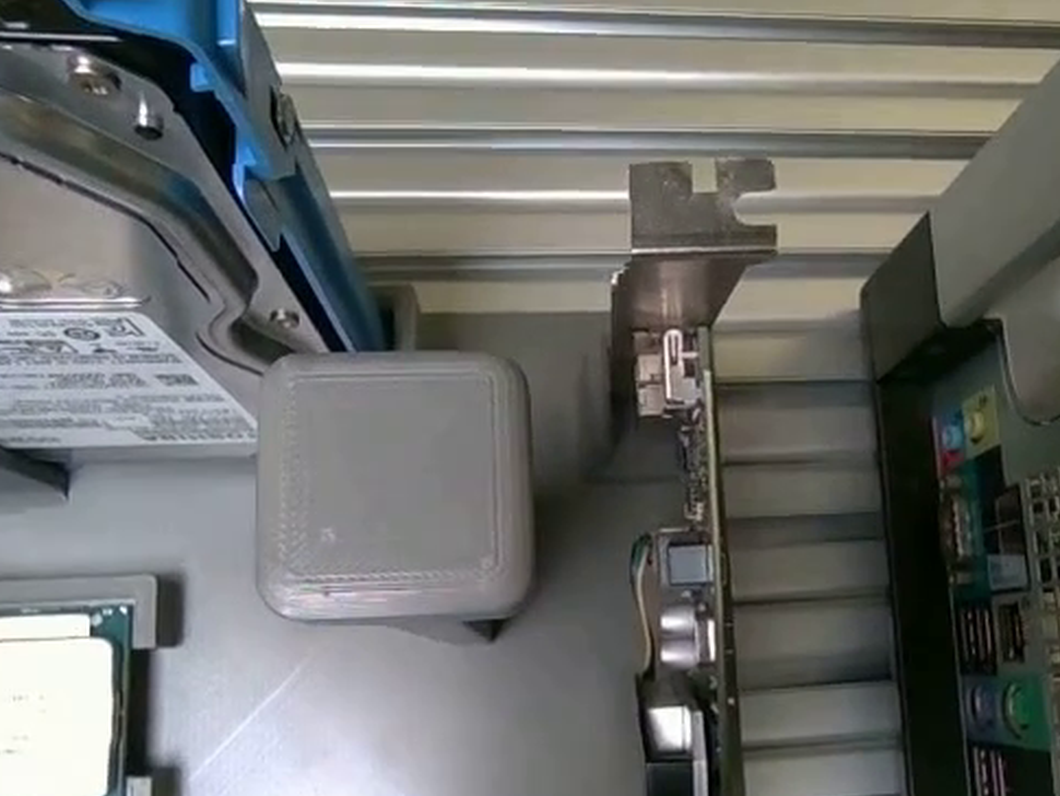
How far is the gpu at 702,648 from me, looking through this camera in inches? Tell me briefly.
Around 5.8 inches.
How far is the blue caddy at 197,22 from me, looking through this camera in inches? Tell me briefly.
Around 3.3 inches.
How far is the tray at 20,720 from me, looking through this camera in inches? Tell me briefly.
Around 7.6 inches.
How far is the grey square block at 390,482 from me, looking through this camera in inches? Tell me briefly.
Around 3.4 inches.
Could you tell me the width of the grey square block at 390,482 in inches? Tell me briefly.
Best guess: 1.1 inches.
